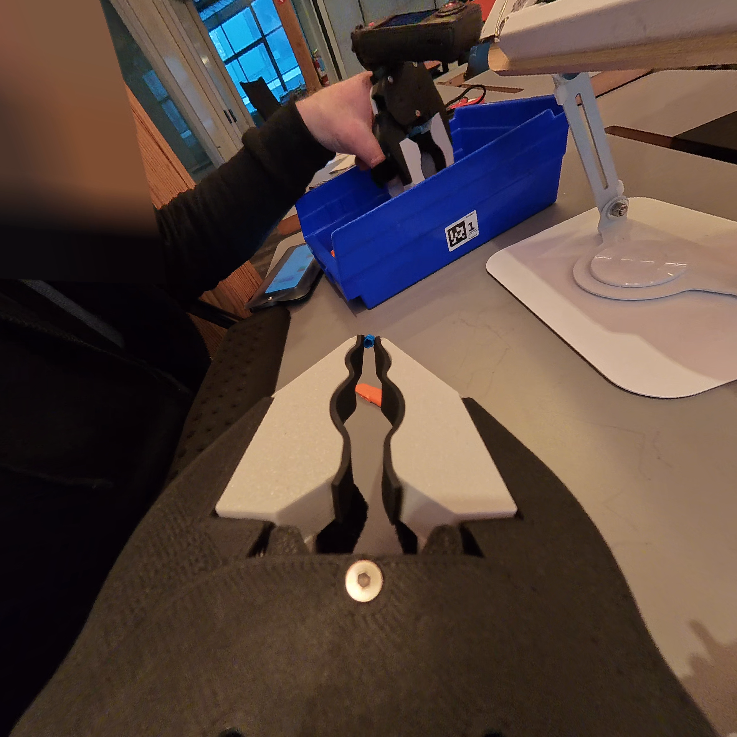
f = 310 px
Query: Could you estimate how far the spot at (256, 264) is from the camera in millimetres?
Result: roughly 2761mm
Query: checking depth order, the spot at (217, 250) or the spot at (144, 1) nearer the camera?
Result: the spot at (217, 250)
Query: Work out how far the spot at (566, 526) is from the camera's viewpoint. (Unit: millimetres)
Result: roughly 62mm
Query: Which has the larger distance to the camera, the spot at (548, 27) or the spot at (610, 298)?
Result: the spot at (610, 298)
